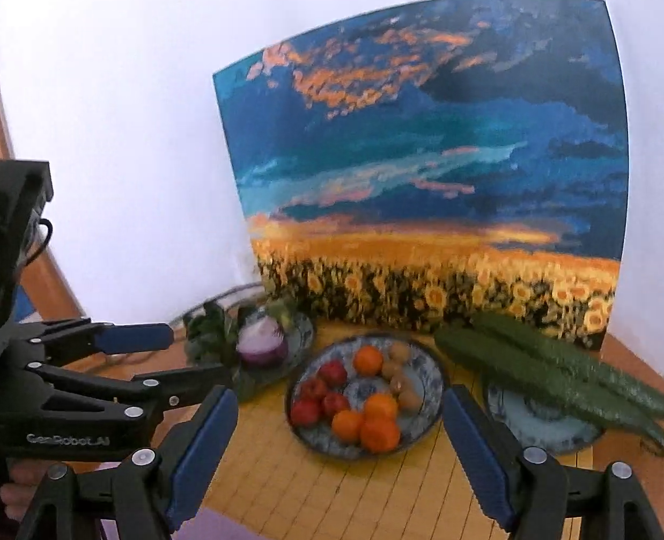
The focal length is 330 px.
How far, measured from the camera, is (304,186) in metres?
0.41

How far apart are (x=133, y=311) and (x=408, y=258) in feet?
1.65

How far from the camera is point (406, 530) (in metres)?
0.20

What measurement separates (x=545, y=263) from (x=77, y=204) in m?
0.68

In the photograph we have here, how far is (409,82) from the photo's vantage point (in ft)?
0.96

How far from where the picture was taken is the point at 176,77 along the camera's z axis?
0.41 metres

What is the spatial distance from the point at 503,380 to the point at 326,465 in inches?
7.39

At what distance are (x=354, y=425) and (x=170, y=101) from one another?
51.6 cm

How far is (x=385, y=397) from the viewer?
0.29 m

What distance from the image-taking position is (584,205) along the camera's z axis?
0.822 feet

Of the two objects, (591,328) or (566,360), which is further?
(591,328)

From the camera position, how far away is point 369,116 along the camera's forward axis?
32.9cm

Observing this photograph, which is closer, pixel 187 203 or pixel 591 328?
pixel 591 328

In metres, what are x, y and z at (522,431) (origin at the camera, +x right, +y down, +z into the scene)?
(0.177, 0.146, 0.241)

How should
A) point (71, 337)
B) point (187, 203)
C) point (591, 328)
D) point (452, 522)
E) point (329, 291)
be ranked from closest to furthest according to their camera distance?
point (71, 337) → point (452, 522) → point (591, 328) → point (329, 291) → point (187, 203)

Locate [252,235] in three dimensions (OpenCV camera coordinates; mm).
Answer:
(-121, -53, 492)

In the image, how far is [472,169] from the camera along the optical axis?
30.0 cm

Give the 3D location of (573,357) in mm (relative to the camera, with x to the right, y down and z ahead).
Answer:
(230, 78, 244)

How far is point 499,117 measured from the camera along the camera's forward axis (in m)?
0.26

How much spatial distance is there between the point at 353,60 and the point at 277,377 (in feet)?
1.23

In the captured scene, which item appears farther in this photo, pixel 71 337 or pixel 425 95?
pixel 425 95

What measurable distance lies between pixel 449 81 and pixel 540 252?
0.645ft

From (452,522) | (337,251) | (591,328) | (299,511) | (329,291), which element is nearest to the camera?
(452,522)
